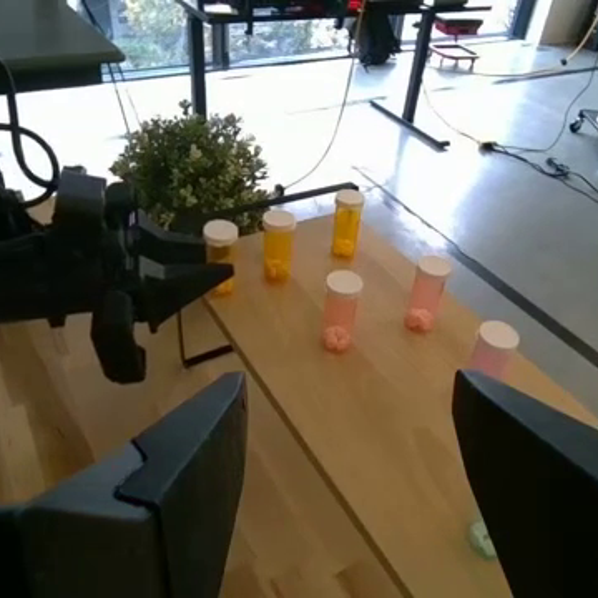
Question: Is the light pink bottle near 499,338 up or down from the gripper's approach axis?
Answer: In gripper coordinates, pointing straight at the light pink bottle near 499,338 requires the gripper to move down.

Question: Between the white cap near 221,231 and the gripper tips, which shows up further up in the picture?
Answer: The white cap near 221,231 is further up in the picture.

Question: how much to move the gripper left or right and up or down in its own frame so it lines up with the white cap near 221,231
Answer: The alignment correction needed for the white cap near 221,231 in gripper coordinates is 3 in left and 2 in down.

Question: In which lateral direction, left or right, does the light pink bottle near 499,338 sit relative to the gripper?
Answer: Right, as far as I can tell.

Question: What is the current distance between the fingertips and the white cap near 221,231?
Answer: It's 15 in.

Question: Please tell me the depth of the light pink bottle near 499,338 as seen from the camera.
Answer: The light pink bottle near 499,338 sits about 14 in away.

